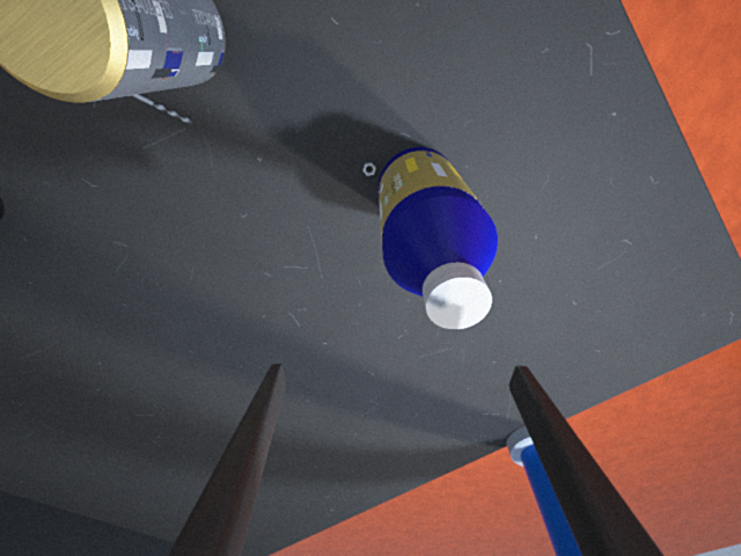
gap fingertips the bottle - 3 inches
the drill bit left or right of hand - left
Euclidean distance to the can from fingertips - 7 inches
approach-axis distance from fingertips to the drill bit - 8 inches
